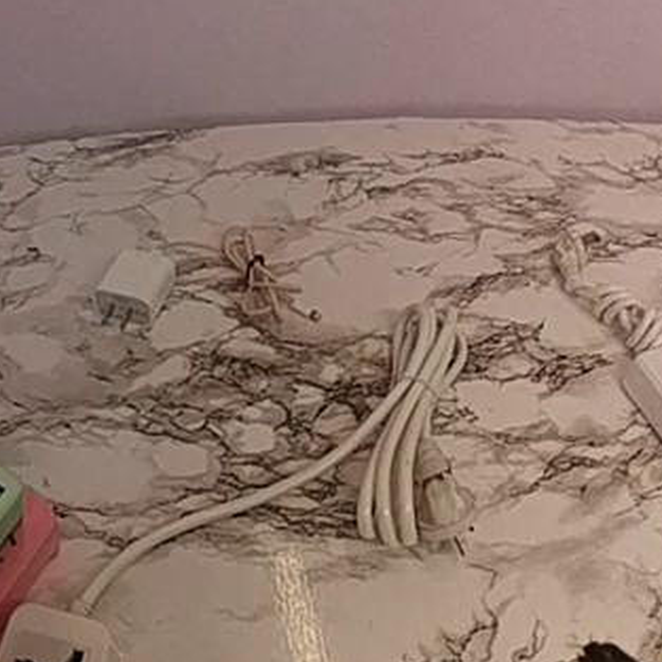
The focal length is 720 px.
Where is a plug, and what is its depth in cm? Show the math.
Location: (134, 288)
Opposite edges: (118, 315), (153, 253)
Size in pixels = sqrt((153 - 118)**2 + (315 - 253)**2) = 71 px
True size ~ 4.8 cm
Depth = focal length * true size / size in pixels = 720 * 4.8 / 71 = 48.7 cm
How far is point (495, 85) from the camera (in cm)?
66.3
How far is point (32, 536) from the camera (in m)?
0.324
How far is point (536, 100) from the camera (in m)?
0.686
